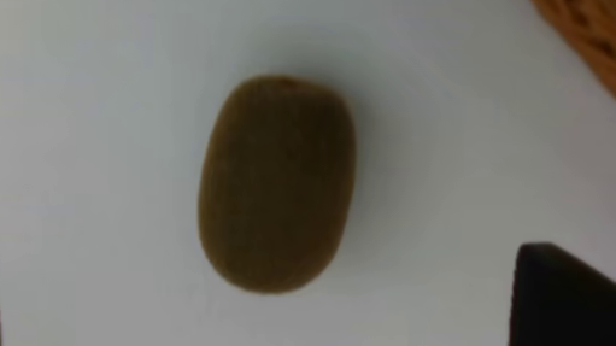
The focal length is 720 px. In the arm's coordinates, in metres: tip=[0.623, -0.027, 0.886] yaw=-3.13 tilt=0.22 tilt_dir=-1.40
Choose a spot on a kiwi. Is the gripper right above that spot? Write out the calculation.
Kiwi: at (276, 183)
Spot straight below the gripper: (254, 130)
Gap right in the picture ≈ 0.008 m
Gap up in the picture ≈ -0.017 m
Picture right, in the arm's axes = (cos(yaw), sin(yaw)) = (cos(-3.13), sin(-3.13)) = (-1.000, -0.012)
Picture up, in the arm's axes = (-sin(yaw), cos(yaw)) = (0.012, -1.000)
Move = gap right · picture right + gap up · picture up = 0.008 · (-1.000, -0.012) + (-0.017) · (0.012, -1.000) = (-0.008, 0.017) m
New position = tip + move = (0.623, -0.027) + (-0.008, 0.017) = (0.615, -0.010) m
Distance to move = √((-0.008)² + 0.017²) = 0.019 m
Lined up (within 0.02 m)? 0.019 < 0.02, so yes
